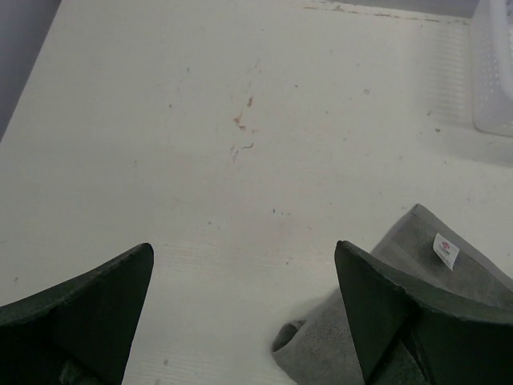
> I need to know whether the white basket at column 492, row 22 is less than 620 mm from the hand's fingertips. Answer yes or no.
Yes
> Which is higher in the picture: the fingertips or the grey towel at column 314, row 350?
The fingertips
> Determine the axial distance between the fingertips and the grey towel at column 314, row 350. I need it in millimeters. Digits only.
15
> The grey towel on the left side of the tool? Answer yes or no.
No
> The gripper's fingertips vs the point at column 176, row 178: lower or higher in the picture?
Lower
